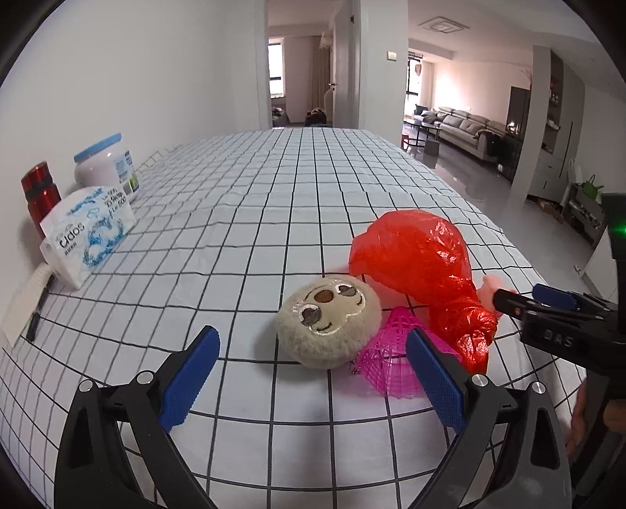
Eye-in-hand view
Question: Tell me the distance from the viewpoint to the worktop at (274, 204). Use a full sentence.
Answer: The picture puts the worktop at (274, 204) at a depth of 34.5 cm.

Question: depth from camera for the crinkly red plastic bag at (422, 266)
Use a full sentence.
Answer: Measured from the camera, the crinkly red plastic bag at (422, 266) is 16.5 cm away.

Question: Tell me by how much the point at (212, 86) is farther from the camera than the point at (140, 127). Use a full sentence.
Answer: Compared with the point at (140, 127), the point at (212, 86) is farther from the lens by 57.1 cm.

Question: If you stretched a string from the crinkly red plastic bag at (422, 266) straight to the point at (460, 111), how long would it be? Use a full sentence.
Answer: Between the crinkly red plastic bag at (422, 266) and the point at (460, 111), the distance is 623.2 cm.

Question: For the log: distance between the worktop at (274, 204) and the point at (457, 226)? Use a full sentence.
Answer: The 3D distance between the worktop at (274, 204) and the point at (457, 226) comes to 27.4 cm.

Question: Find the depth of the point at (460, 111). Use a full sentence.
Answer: From the viewpoint of this photo, the point at (460, 111) is 401.3 cm away.

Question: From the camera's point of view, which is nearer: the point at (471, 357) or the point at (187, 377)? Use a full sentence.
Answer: Of the point at (187, 377) and the point at (471, 357), the one nearer the lens is the point at (187, 377).

